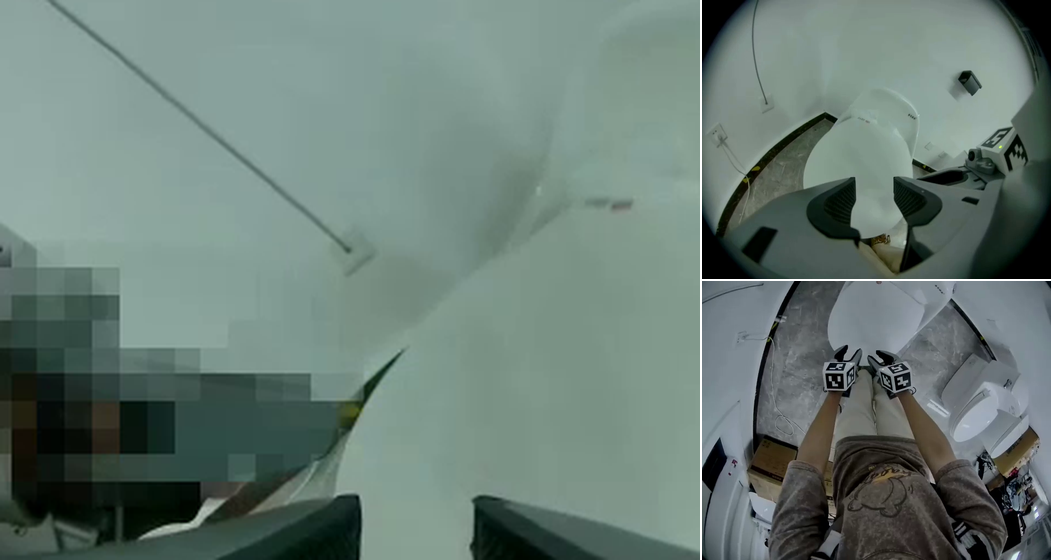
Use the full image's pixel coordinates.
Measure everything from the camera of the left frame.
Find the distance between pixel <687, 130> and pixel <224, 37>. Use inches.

Roughly 32.1 in in a straight line.

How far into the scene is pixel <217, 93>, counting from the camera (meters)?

It's 0.697 m away.

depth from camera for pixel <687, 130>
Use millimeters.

Depth: 220 mm.

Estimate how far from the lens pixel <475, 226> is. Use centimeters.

Depth: 94.4 cm.

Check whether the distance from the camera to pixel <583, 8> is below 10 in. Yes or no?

No.

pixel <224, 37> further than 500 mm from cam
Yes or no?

Yes.

